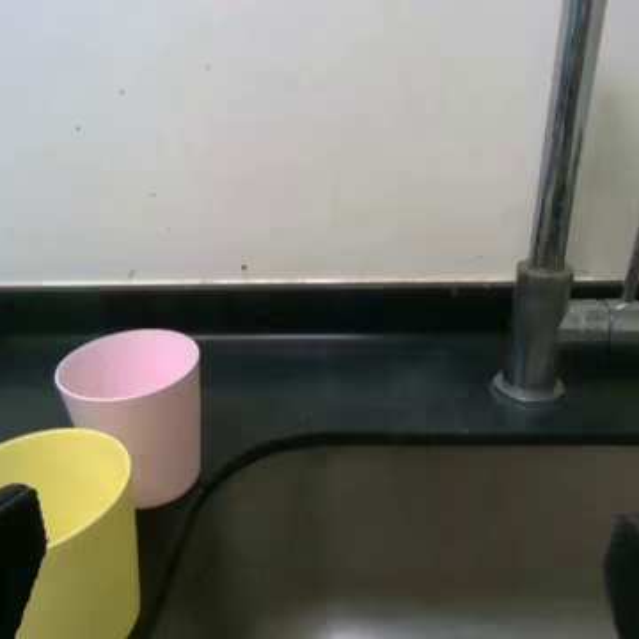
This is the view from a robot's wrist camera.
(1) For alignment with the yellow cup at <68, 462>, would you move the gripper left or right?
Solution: left
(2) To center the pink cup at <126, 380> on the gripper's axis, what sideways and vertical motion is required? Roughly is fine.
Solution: left by 12 cm; down by 11 cm
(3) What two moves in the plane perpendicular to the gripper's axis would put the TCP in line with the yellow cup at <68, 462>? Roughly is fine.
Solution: left by 12 cm; down by 10 cm
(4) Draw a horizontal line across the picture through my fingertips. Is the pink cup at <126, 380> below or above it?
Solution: above
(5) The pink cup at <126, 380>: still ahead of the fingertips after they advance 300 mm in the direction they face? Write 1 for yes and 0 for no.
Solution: 0
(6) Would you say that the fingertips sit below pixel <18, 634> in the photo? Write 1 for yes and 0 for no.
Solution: 0
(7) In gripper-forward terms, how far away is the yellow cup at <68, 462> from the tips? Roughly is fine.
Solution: approx. 13 cm
